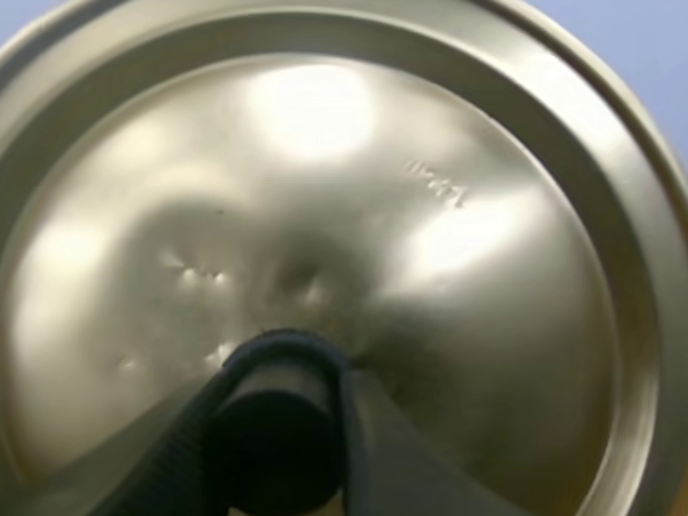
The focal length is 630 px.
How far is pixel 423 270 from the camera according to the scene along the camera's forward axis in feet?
0.446

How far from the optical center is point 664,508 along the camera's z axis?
133 millimetres

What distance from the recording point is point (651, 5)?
357 mm

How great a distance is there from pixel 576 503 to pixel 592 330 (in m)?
0.040

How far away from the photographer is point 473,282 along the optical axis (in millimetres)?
135

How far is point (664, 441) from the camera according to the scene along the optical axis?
5.18 inches

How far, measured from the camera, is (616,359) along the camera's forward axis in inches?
5.34

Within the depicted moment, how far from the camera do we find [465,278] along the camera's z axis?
0.135m

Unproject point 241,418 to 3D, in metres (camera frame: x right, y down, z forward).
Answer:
(-0.017, 0.027, 0.105)

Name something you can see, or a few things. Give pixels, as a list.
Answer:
- lid [317, 184]

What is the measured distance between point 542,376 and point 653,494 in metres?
0.035

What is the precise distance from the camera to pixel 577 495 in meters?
0.139

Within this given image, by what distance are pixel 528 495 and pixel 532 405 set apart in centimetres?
2.1

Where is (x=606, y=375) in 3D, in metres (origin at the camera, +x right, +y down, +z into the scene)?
(0.058, 0.026, 0.136)
